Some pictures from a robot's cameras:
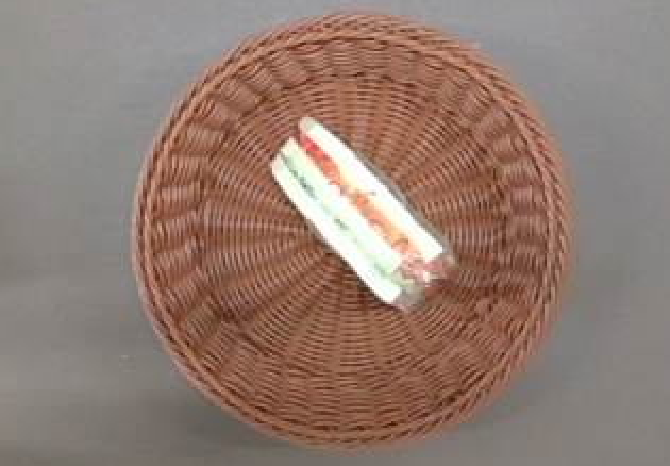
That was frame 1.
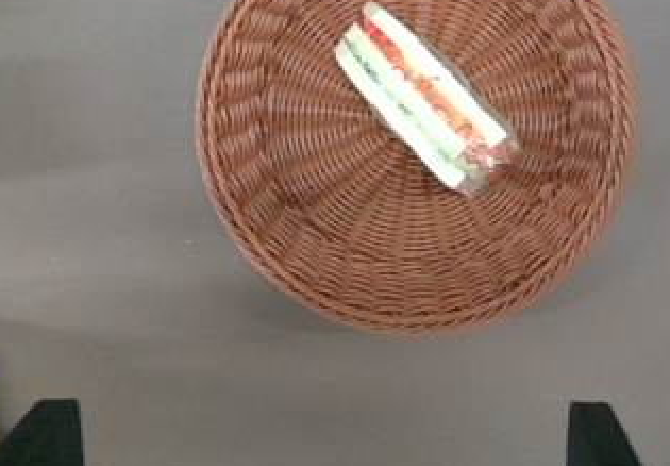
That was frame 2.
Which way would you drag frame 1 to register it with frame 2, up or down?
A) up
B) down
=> A
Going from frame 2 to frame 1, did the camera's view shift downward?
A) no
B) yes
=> A
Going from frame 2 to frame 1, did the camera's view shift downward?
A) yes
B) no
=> B
